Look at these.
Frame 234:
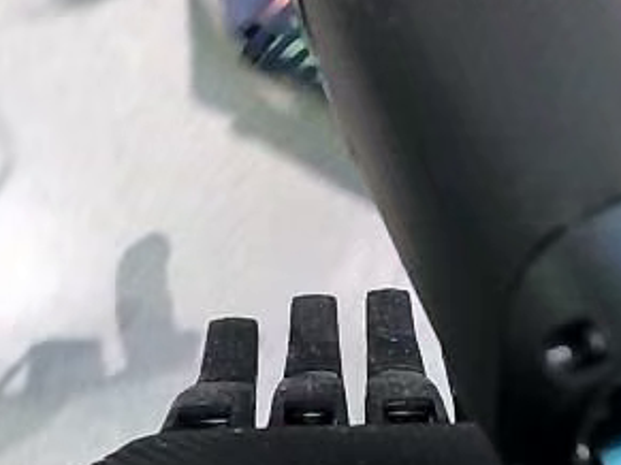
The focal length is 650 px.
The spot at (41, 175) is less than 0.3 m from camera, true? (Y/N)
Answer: N
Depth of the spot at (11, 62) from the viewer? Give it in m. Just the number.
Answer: 0.486
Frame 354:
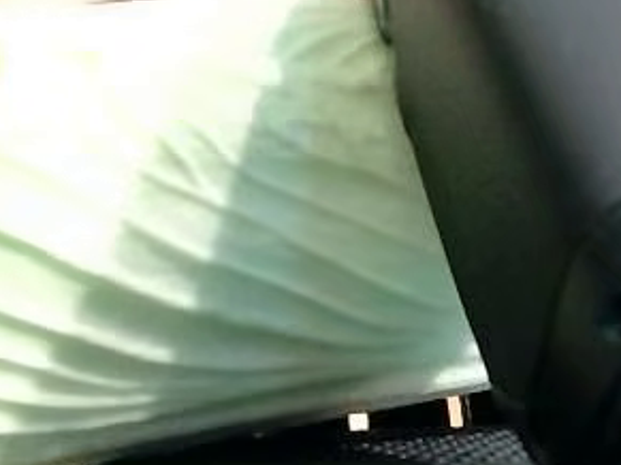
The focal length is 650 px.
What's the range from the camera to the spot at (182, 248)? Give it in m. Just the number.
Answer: 0.093
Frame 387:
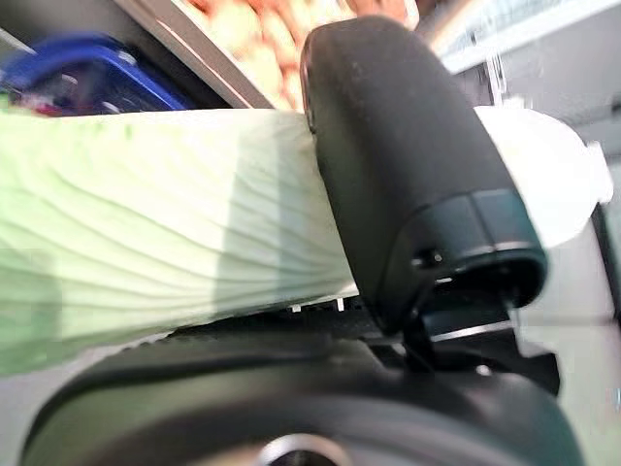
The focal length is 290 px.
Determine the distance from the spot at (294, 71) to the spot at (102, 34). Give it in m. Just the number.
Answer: 0.288
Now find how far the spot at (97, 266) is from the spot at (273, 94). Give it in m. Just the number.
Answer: 0.468
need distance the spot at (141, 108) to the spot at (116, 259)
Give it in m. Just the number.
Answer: 0.499
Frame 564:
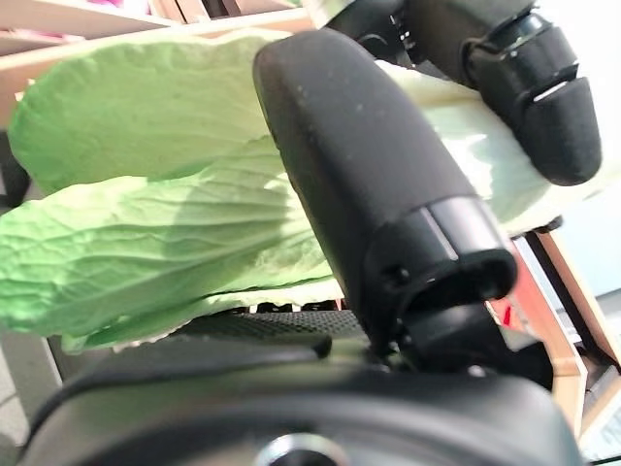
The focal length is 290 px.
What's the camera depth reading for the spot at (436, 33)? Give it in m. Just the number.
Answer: 0.148
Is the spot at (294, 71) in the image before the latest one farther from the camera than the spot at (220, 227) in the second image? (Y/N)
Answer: Y
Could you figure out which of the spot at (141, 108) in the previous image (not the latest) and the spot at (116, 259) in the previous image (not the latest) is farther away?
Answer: spot at (141, 108) in the previous image (not the latest)
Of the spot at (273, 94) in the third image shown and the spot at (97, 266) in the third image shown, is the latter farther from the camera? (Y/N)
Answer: N
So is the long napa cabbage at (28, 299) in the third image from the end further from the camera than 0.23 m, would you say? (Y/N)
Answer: N
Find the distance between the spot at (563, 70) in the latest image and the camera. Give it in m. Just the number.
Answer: 0.104
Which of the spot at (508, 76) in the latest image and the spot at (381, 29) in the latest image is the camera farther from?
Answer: spot at (381, 29) in the latest image
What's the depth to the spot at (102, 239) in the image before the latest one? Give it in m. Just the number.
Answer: 0.088
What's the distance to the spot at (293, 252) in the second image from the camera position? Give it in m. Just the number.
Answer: 0.092
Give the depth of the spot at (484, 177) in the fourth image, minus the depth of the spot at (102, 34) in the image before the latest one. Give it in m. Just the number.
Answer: -0.293
